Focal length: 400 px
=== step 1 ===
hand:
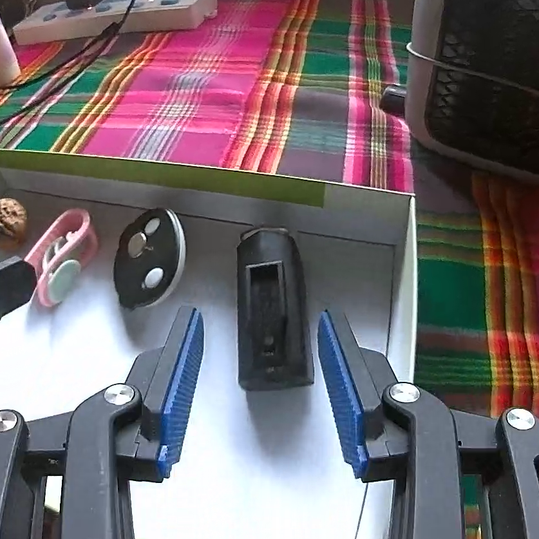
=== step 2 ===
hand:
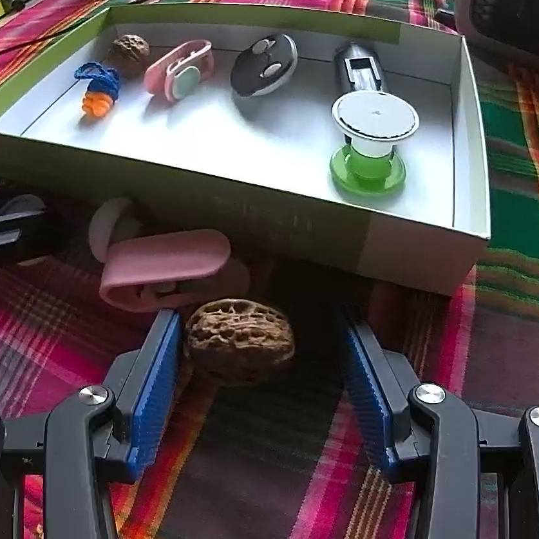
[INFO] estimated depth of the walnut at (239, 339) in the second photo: 4.1 in.
